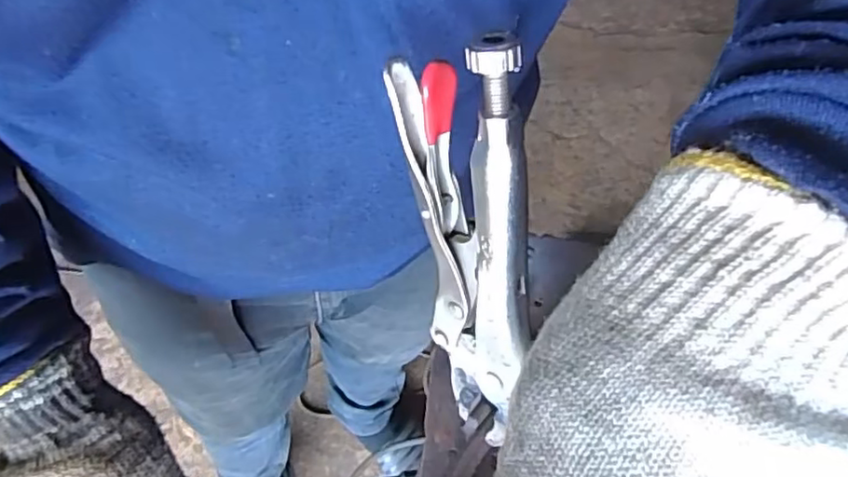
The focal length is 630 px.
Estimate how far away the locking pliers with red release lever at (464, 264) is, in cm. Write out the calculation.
Edge pixels: (477, 40), (492, 447)
Physical size ≈ 15.0 cm
Size in the image = √((492 - 477)² + (447 - 40)²) = 407 px
Depth = focal length · physical size / size in the image = 630 · 15.0 / 407 = 23.2 cm
